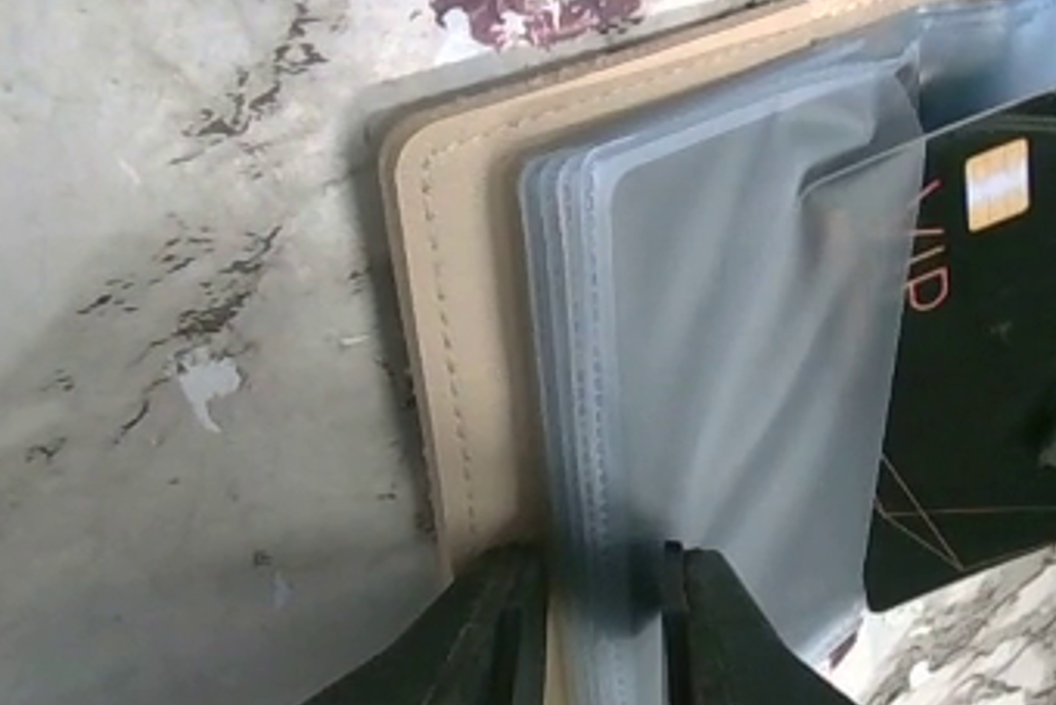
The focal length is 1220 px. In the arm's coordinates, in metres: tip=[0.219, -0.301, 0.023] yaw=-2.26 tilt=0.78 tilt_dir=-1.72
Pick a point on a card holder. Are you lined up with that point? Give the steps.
Card holder: at (464, 222)
Going straight down, the gripper lands at: (601, 576)
Offset right in the image ≈ -0.013 m
Offset up in the image ≈ 0.047 m
Image right, in the arm's axes = (cos(yaw), sin(yaw)) = (cos(-2.26), sin(-2.26)) = (-0.636, -0.772)
Image up, in the arm's axes = (-sin(yaw), cos(yaw)) = (0.772, -0.636)
Move = offset right × image right + offset up × image up = -0.013 × (-0.636, -0.772) + 0.047 × (0.772, -0.636) = (0.045, -0.020) m
Goal = tip + move = (0.219, -0.301) + (0.045, -0.020) = (0.264, -0.321) m
Distance to move = √(0.045² + (-0.020)²) = 0.049 m
Lined up (within 0.02 m)? 0.049 ≥ 0.02, so no
